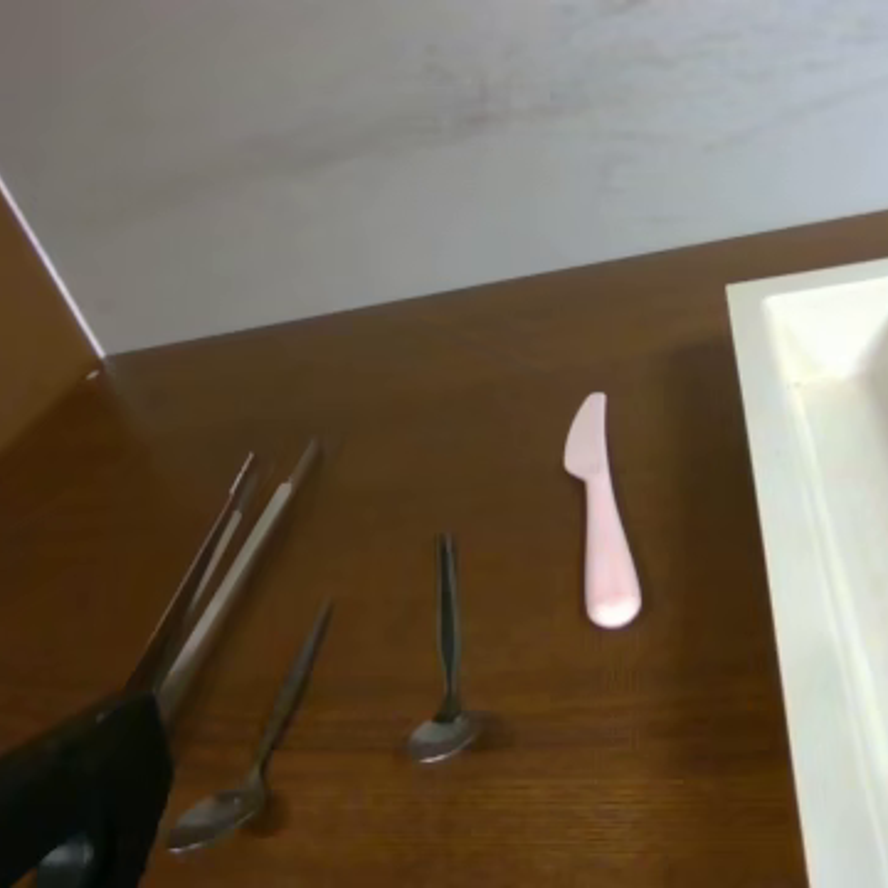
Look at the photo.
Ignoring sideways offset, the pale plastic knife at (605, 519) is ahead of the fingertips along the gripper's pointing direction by 9.2 inches.
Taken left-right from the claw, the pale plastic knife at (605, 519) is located 0.9 inches to the right.
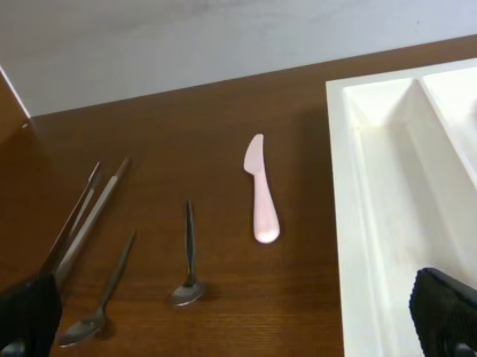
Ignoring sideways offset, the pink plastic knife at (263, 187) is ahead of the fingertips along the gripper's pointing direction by 9.6 inches.
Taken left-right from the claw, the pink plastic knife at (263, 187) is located 0.9 inches to the right.
